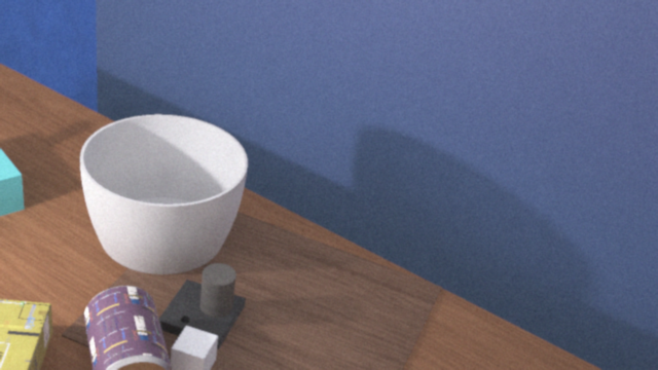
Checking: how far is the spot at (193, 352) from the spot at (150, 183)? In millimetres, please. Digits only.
323

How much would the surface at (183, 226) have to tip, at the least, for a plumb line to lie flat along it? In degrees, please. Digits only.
5

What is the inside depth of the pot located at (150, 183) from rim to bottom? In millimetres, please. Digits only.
114

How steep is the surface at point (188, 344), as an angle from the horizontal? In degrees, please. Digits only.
0

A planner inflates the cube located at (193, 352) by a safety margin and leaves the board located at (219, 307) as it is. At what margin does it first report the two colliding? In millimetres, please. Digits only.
15

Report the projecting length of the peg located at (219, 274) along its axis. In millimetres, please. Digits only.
48

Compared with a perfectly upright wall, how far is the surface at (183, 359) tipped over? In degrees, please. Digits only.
0

